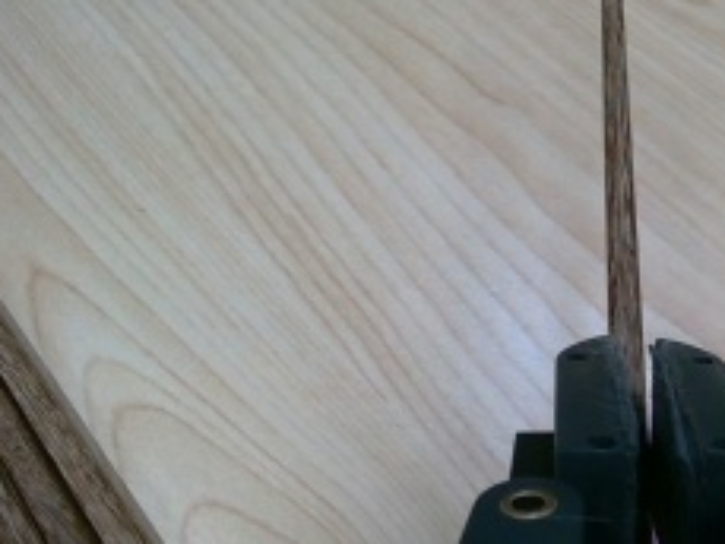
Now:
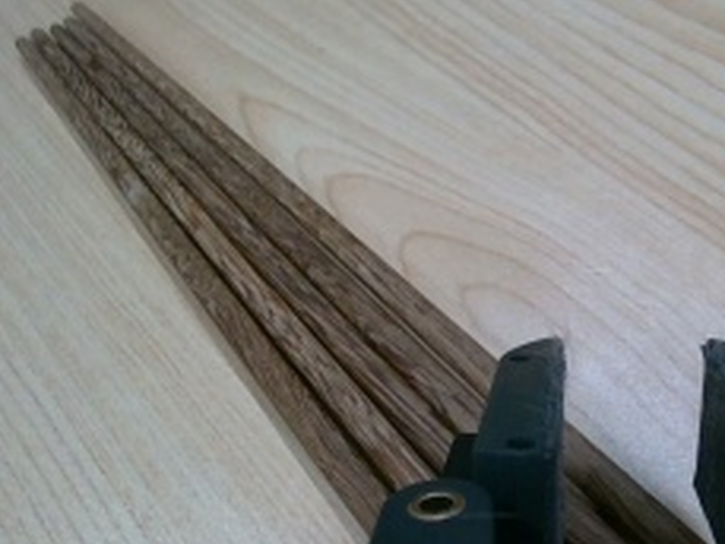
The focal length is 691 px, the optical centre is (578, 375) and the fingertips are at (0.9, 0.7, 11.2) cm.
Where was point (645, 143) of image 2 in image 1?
[480, 400]
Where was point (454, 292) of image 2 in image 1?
out of view
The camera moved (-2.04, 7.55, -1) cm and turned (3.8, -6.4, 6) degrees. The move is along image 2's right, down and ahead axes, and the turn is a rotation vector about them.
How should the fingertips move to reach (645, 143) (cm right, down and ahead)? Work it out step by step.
Same point in image 1: (480, 400)
Lens distortion: small
With the camera's turn undone = (480, 400) rotated by (-3.8, 6.4, -6) degrees = (563, 452)
Shift in y = 452 − 143 = 309 px
Pixels from centre = 452 − 375 = 77 px
Depth = (focal length × move down − pixels from centre × move ahead) / shift = (691 × 7.55 − 77 × (-1)) / 309 = (5217.05 − (-77)) / 309 = 5294.05 / 309 = 17.1 cm
Right of the camera = (x − centre x) × depth / focal length = (645 − 578) × 17.1 / 691 = 1.7 cm
Down from the camera = (y − centre y) × depth / focal length = (143 − 375) × 17.1 / 691 = -5.7 cm
Offset = (right, down, depth) − fingertips = (1.7, -5.7, 17.1) − (0.9, 0.7, 11.2) = (0.8, -6.4, 5.9) cm
If I closed now, would that point be between the fingertips? no
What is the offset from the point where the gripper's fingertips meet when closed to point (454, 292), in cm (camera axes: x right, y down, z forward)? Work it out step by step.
Same point in image 1: out of view, so can't triangulate
Estimated depth ≈ 14.7 cm
Right of the camera = (x − centre x) × depth / focal length = (454 − 578) × 14.7 / 691 = -2.6 cm
Down from the camera = (y − centre y) × depth / focal length = (292 − 375) × 14.7 / 691 = -1.8 cm
Offset = (right, down, depth) − fingertips = (-2.6, -1.8, 14.7) − (0.9, 0.7, 11.2) = (-3.5, -2.5, 3.5) cm
If I closed now, would that point be between the fingertips? no
